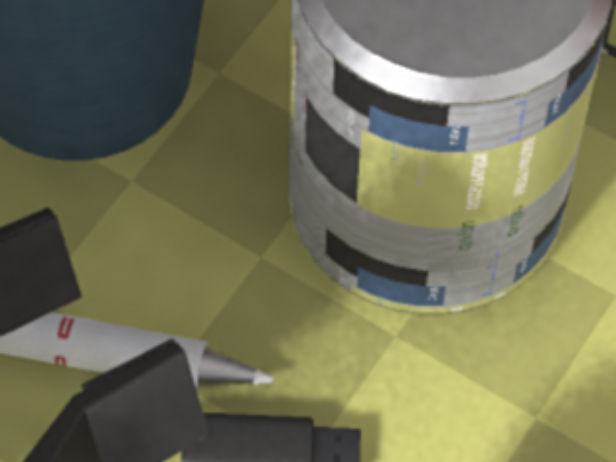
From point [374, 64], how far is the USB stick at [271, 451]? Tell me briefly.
11.3 centimetres
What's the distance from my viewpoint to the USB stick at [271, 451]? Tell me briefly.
The depth is 55.8 centimetres.
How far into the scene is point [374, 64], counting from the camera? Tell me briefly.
Close to 49.7 centimetres.
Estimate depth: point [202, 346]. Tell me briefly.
Approximately 57.0 centimetres.
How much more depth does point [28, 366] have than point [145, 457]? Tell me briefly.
Approximately 15.1 centimetres.
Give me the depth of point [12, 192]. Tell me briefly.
The depth is 60.5 centimetres.
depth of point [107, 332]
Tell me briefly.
57.1 centimetres.
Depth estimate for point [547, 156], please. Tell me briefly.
That's 53.3 centimetres.
